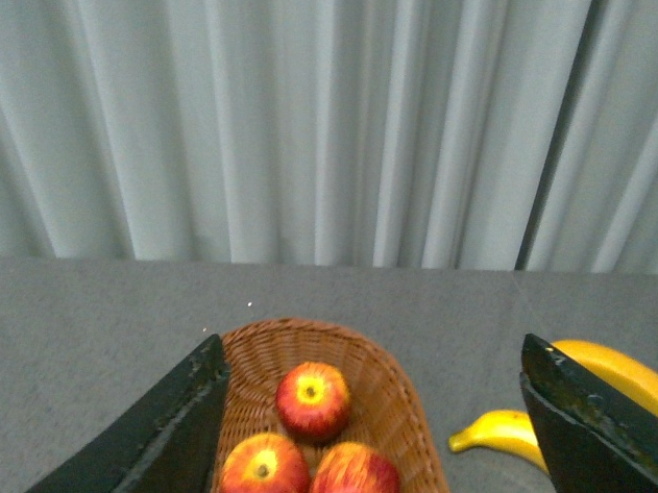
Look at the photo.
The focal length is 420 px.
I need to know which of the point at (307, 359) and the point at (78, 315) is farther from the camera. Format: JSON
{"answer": "point at (78, 315)"}
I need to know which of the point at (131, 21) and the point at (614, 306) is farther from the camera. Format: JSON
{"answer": "point at (614, 306)"}
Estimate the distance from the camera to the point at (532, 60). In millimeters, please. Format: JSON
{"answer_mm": 556}
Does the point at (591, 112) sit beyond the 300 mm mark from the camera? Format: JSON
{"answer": true}
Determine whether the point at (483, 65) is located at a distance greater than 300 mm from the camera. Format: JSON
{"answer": true}
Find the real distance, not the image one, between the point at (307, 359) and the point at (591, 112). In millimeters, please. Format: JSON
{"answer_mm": 505}
